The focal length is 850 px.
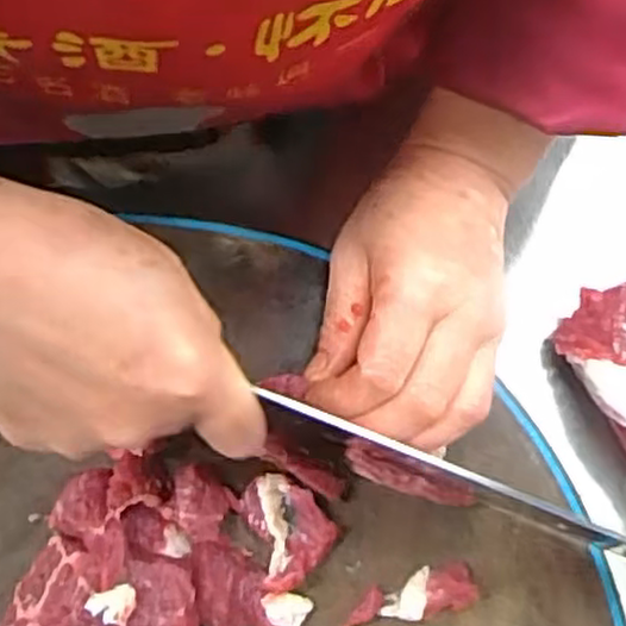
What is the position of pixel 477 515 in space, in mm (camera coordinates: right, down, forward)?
(66, 81, 345)

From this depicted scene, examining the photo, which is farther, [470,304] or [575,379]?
[575,379]

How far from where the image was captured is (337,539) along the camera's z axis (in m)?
0.34

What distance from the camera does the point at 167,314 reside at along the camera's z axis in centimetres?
24.9

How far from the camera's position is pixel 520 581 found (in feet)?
1.12

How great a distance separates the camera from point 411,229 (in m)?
0.32

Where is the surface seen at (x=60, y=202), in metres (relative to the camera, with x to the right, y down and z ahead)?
(-0.074, -0.032, 0.248)

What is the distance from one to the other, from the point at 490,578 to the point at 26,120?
0.815ft

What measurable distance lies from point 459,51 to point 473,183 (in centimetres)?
5.0

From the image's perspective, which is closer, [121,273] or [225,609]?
[121,273]

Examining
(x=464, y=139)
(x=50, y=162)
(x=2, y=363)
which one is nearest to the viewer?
(x=2, y=363)

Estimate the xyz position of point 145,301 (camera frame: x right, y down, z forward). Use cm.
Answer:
(-4.9, -0.3, 24.7)

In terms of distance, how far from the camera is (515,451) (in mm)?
348

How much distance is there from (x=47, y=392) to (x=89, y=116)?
102 millimetres

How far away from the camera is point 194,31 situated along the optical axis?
220 millimetres

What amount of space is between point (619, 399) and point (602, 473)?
2.16 inches

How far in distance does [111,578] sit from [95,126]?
16.4cm

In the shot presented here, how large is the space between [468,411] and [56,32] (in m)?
0.19

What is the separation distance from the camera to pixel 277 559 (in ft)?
1.09

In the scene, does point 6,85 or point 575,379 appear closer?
point 6,85

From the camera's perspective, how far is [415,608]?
0.33 metres

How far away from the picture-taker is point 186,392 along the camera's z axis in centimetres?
25.0

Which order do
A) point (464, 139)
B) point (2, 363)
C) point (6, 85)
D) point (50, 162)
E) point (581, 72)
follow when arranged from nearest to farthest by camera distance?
point (2, 363) < point (6, 85) < point (581, 72) < point (464, 139) < point (50, 162)
